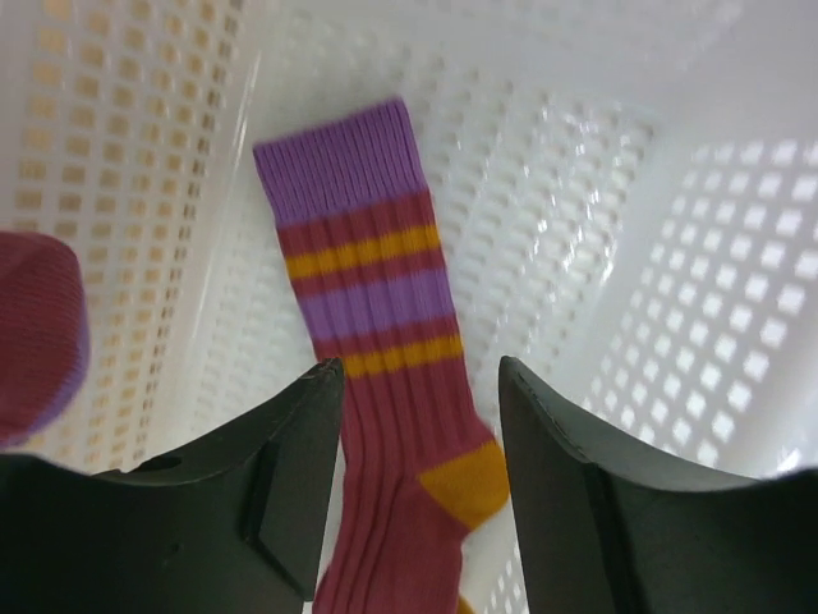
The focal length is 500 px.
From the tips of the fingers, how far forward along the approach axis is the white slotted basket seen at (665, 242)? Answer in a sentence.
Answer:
The white slotted basket seen at (665, 242) lies ahead of the gripper tips, along the gripper axis, by 0.069 m.
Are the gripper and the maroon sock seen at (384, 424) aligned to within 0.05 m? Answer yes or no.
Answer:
no
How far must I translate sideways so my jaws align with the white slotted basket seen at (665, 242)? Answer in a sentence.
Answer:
The horizontal offset in the image from the tool tip to the white slotted basket seen at (665, 242) is 0.099 m to the right.
